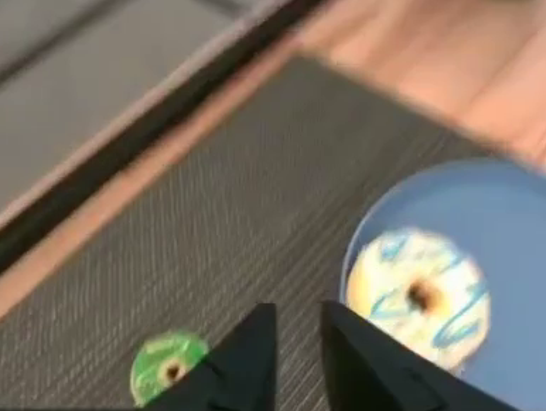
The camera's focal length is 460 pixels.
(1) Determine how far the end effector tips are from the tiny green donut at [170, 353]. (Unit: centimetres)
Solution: Around 18.0 centimeters, I'd say.
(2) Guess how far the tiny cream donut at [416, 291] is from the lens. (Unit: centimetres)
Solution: 25.8 centimeters or so.
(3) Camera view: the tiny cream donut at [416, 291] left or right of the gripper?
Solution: Easy: right.
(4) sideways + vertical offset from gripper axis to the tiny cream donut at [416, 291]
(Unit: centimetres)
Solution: The gripper should go 7.7 centimeters to the right and 5.7 centimeters down.
